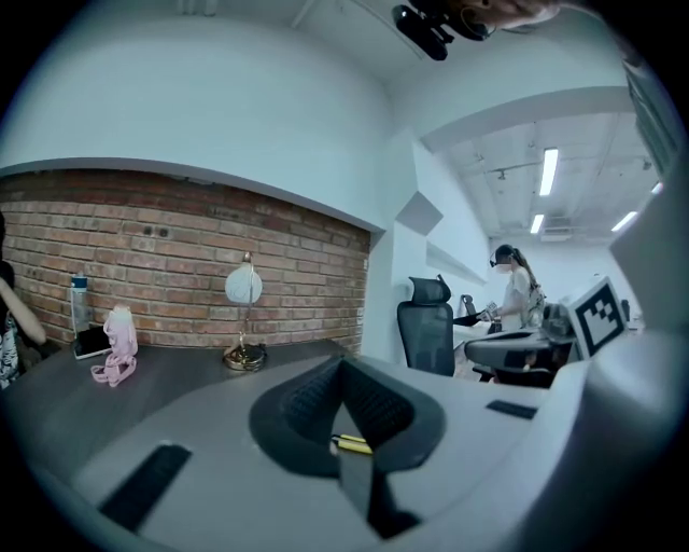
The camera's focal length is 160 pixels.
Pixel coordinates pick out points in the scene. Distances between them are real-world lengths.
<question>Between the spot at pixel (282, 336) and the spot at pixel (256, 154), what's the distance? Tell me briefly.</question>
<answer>Around 79.1 centimeters, point to point.</answer>
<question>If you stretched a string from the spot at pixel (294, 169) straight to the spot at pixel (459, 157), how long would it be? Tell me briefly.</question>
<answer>Looks like 263.3 centimeters.</answer>
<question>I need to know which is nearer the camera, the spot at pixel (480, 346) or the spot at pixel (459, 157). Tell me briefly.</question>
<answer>Going with the spot at pixel (480, 346).</answer>
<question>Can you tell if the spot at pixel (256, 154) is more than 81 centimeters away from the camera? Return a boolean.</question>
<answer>false</answer>
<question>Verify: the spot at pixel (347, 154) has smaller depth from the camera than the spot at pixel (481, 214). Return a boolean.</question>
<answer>true</answer>
